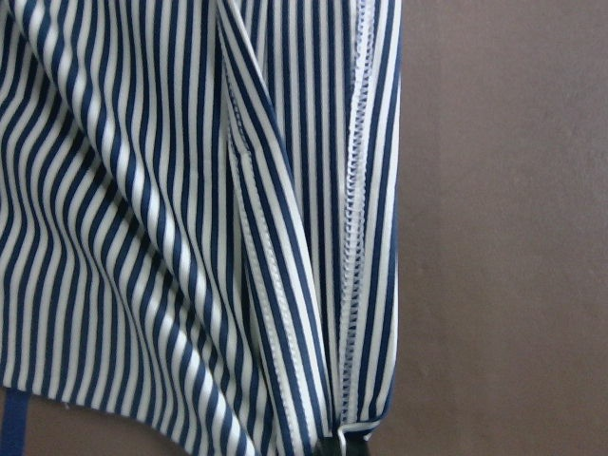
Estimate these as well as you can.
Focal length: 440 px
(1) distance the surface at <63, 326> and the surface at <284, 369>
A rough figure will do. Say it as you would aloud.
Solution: nine centimetres
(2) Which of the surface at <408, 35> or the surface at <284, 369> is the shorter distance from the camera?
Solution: the surface at <284, 369>
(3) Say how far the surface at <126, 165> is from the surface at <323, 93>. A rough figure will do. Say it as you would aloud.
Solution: eight centimetres
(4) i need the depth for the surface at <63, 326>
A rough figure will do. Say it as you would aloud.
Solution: eighteen centimetres
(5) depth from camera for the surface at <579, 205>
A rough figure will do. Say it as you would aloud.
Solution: nineteen centimetres
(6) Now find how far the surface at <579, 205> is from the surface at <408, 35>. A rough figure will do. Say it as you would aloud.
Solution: ten centimetres
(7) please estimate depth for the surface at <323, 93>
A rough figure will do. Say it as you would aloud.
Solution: seventeen centimetres
